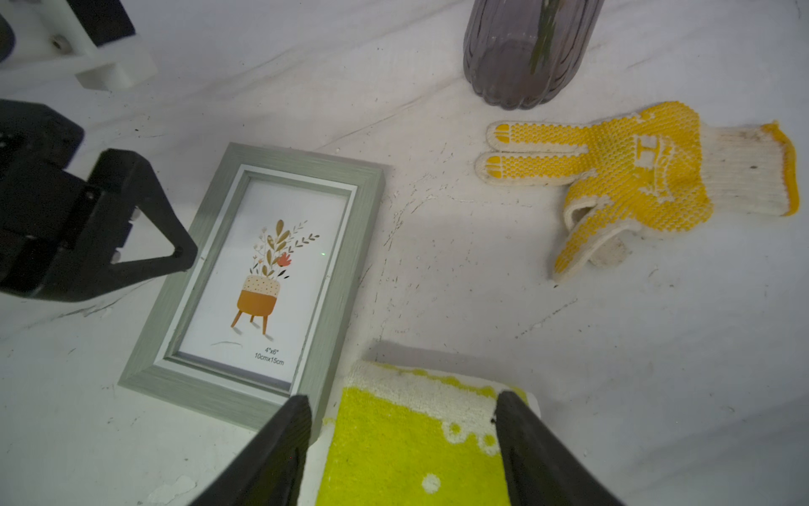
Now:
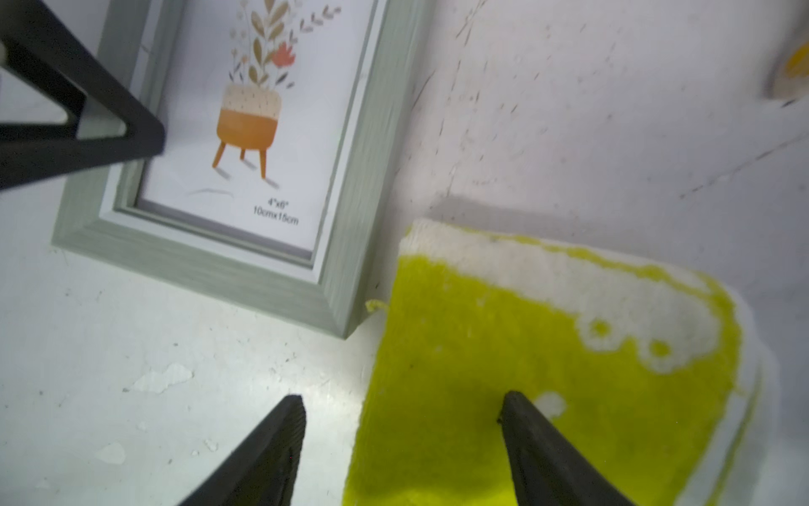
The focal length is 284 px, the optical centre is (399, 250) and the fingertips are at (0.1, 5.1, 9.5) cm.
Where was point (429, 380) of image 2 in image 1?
[359, 472]
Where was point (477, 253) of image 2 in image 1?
[387, 383]
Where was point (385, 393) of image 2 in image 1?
[331, 484]
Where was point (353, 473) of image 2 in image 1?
out of view
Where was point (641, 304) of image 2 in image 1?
[477, 412]
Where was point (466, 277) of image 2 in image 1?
[380, 399]
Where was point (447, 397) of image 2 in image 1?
[369, 484]
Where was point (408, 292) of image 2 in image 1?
[346, 412]
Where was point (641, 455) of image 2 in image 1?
out of view
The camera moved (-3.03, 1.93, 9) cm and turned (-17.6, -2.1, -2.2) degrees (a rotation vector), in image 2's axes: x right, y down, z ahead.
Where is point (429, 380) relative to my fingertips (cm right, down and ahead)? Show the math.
In image 1: (359, 472)
Lens distortion: small
Corrected for the turn = (359, 472) rotated by (17.6, 2.1, 2.2) degrees = (370, 354)
Disparity in x = 370 − 429 = -59 px
Pixels from centre = 370 − 399 = -29 px
Depth = (focal length × move right − pixels from centre × move ahead) / disparity = (284 × (-3.03) − (-29) × 9) / (-59) = (-860.52 − (-261)) / (-59) = -599.52 / (-59) = 10.2 cm
Right of the camera ≈ 1.1 cm
Down from the camera ≈ 4.3 cm
Offset = (right, down, depth) − fingertips = (1.1, 4.3, 10.2) − (0.1, 5.1, 9.5) = (1.0, -0.8, 0.7) cm
Would the fingertips close on that exact spot? maybe
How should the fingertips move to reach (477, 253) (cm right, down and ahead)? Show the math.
In image 1: (387, 383)
Lens distortion: small
Corrected for the turn = (387, 383) rotated by (17.6, 2.1, 2.2) degrees = (395, 287)
Disparity in x = 395 − 477 = -82 px
Pixels from centre = 395 − 399 = -4 px
Depth = (focal length × move right − pixels from centre × move ahead) / disparity = (284 × (-3.03) − (-4) × 9) / (-82) = (-860.52 − (-36)) / (-82) = -824.52 / (-82) = 10.1 cm
Right of the camera = (x − centre x) × depth / focal length = (477 − 399) × 10.1 / 284 = 2.8 cm
Down from the camera = (y − centre y) × depth / focal length = (253 − 250) × 10.1 / 284 = 0.1 cm
Offset = (right, down, depth) − fingertips = (2.8, 0.1, 10.1) − (0.1, 5.1, 9.5) = (2.7, -5.0, 0.6) cm
Would the fingertips close on that exact spot? no
